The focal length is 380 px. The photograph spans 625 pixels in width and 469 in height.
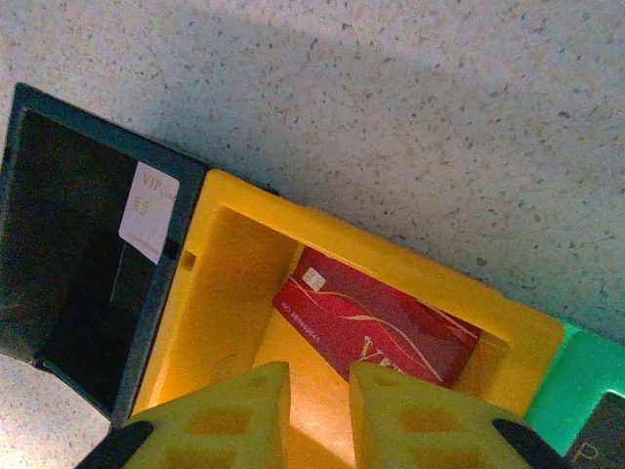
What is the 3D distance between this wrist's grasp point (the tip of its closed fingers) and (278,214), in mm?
55

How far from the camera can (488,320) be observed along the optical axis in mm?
102

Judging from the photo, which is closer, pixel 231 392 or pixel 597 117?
pixel 231 392

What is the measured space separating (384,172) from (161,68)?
0.533ft

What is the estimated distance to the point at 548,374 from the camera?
9.7cm

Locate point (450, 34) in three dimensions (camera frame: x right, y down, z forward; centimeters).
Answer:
(6.3, -9.3, 17.4)

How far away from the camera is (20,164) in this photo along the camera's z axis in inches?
7.33

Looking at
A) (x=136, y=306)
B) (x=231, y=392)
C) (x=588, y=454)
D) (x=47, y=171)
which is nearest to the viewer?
(x=231, y=392)

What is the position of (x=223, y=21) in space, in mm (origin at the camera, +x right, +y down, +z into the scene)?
(-53, -128, 223)

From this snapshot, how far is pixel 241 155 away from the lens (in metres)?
0.222

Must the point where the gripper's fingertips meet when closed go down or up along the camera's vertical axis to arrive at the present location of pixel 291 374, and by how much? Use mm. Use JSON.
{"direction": "down", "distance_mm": 41}

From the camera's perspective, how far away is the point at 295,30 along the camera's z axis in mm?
205

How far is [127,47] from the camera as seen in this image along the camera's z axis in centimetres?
25.5

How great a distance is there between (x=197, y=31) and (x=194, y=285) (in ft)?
0.559

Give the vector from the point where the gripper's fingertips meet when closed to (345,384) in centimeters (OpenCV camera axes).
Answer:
(1.5, 4.2, 10.7)

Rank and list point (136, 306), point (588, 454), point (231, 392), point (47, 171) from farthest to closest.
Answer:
point (136, 306) > point (47, 171) > point (588, 454) > point (231, 392)

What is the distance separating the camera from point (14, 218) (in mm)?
195

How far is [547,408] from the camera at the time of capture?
9.7 cm

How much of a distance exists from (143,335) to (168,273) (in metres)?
0.030

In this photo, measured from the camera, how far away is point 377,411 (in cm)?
6.6

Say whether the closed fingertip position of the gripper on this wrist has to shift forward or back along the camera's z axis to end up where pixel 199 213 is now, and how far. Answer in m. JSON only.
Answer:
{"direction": "forward", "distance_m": 0.044}

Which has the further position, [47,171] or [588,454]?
[47,171]

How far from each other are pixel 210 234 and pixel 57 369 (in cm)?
17.8

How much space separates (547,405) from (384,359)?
87mm

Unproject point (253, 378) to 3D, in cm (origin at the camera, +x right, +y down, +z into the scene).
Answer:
(-1.3, 2.9, 8.0)

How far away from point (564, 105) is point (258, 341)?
0.608 feet

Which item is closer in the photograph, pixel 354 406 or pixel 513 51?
pixel 354 406
